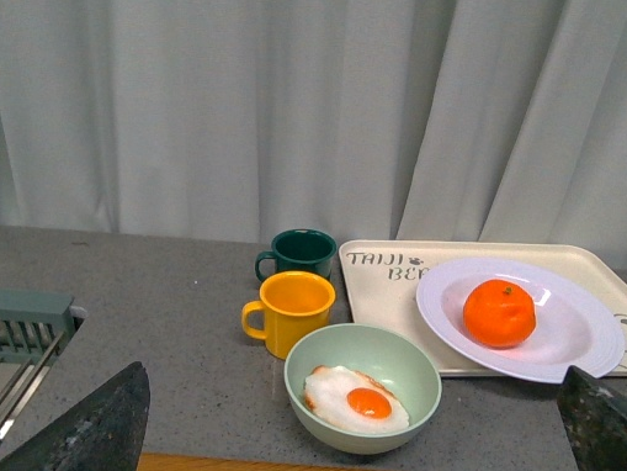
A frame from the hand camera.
Is the orange near (498, 308) wider than a width of 5 inches?
Answer:
No
Toward the orange near (498, 308), how far does the plate near (578, 333) need to go in each camera direction: left/right, up/down, forward/back? Report lengths in inches.
Answer:
Left 4.5 inches / up 1.2 inches / back 2.0 inches
